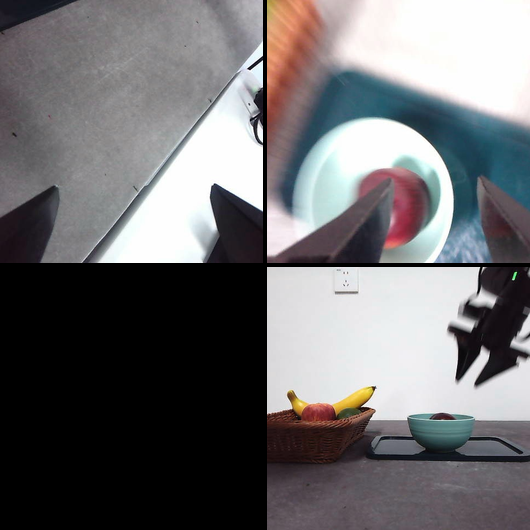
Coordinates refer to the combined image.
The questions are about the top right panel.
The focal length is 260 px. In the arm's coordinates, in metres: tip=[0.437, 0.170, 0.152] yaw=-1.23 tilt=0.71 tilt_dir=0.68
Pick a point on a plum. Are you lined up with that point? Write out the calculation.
Plum: at (403, 202)
Spot straight below the gripper: (470, 193)
Offset right in the image ~ -0.044 m
Offset up in the image ~ -0.008 m
Image right, in the arm's axes = (cos(yaw), sin(yaw)) = (cos(-1.23), sin(-1.23)) = (0.334, -0.942)
Image up, in the arm's axes = (-sin(yaw), cos(yaw)) = (0.942, 0.334)
Move = offset right * image right + offset up * image up = -0.044 * (0.334, -0.942) + (-0.008) * (0.942, 0.334) = (-0.022, 0.039) m
Goal = tip + move = (0.437, 0.170) + (-0.022, 0.039) = (0.415, 0.209) m
Distance to move = sqrt((-0.022)**2 + 0.039**2) = 0.045 m
Lined up (within 0.02 m)? 0.045 >= 0.02, so no
